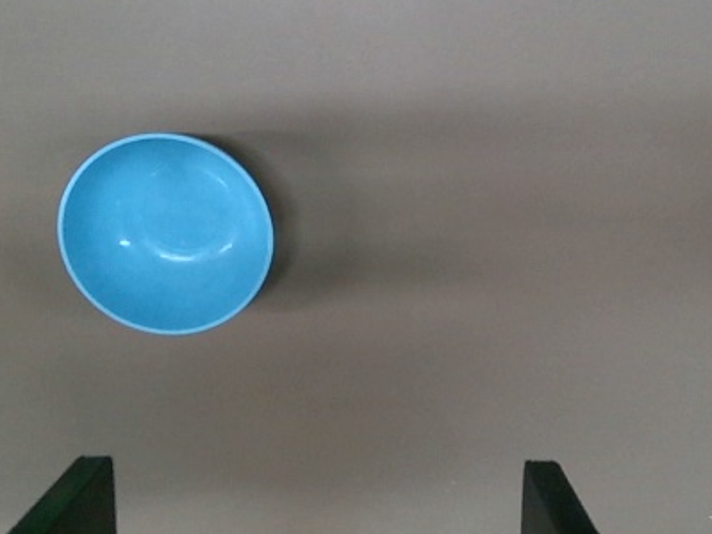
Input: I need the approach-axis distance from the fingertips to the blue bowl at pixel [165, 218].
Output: 0.31 m
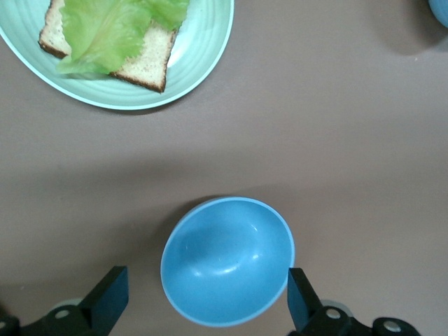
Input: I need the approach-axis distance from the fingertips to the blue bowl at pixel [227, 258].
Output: 0.14 m
